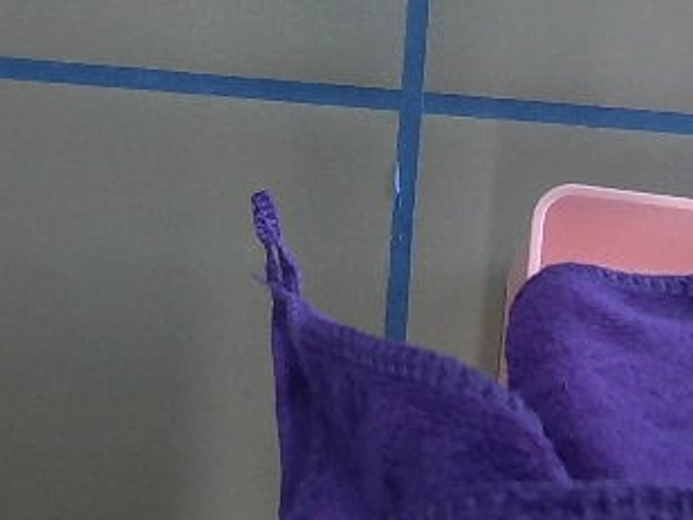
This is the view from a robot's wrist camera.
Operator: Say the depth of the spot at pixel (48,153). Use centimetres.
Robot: 47.3 centimetres.
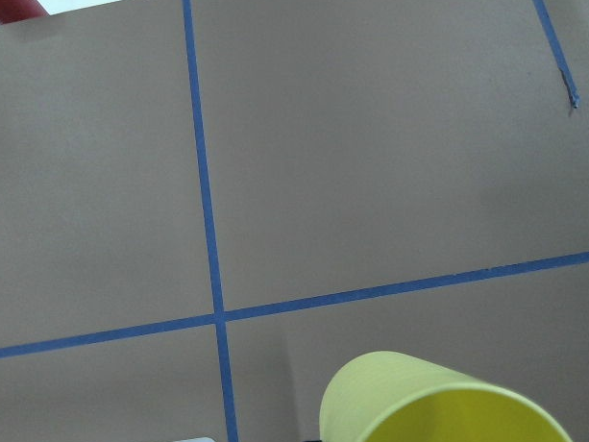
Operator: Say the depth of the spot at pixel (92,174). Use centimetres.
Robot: 49.4 centimetres.
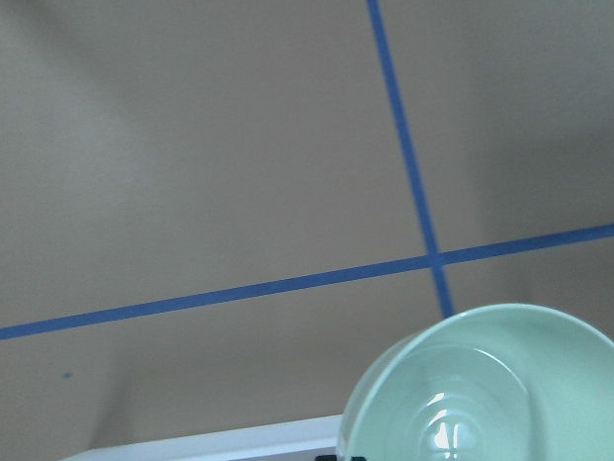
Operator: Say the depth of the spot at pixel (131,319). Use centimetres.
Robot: 38.7 centimetres.
